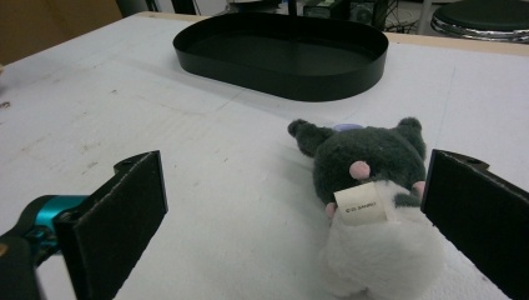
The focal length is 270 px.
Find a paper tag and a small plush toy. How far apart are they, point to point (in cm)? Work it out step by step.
Paper tag: pixel (361, 204), depth ~ 11.4 cm
Small plush toy: pixel (381, 255), depth ~ 10.8 cm
Gap in the image plane ~ 2.1 cm
Depth gap = 11.4 - 10.8 = 0.6 cm
Distance = sqrt(gap in the image plane**2 + depth gap**2) = sqrt(2.1**2 + 0.6**2) = 2.2 cm
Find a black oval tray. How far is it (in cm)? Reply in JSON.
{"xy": [302, 59], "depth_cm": 35.2}
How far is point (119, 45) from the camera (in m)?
0.486
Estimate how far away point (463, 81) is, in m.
0.277
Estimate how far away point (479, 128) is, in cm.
22.4
